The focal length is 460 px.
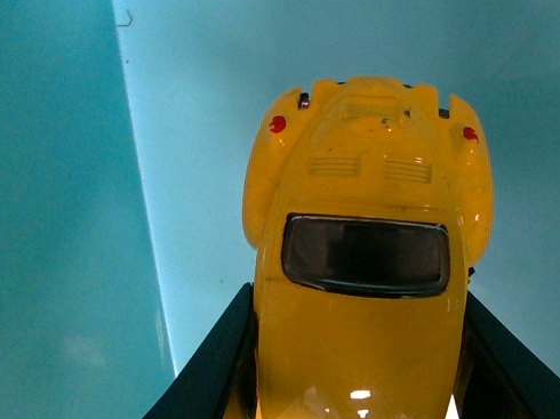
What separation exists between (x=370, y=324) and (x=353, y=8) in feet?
0.397

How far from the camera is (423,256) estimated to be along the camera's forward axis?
0.073 meters

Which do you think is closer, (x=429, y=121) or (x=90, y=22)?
(x=429, y=121)

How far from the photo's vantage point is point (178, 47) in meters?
0.177

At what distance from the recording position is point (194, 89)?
0.179m

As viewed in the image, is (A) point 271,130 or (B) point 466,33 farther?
(B) point 466,33

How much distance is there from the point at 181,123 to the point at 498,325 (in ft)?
0.465

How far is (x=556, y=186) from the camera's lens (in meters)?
0.148

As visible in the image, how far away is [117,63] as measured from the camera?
181mm

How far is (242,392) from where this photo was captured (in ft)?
0.251

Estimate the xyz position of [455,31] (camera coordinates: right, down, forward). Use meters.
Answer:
(0.059, -0.060, 0.147)

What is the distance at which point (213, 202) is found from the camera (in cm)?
18.6

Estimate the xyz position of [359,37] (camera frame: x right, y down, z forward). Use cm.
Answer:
(2.8, -6.1, 15.6)

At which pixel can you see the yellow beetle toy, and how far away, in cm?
(364, 252), 7.4 cm

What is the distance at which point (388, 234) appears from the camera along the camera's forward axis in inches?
2.87

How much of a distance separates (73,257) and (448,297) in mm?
132

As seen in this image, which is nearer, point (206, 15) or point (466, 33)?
point (466, 33)

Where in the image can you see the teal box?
(39,196)

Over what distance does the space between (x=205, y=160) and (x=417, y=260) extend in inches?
4.93
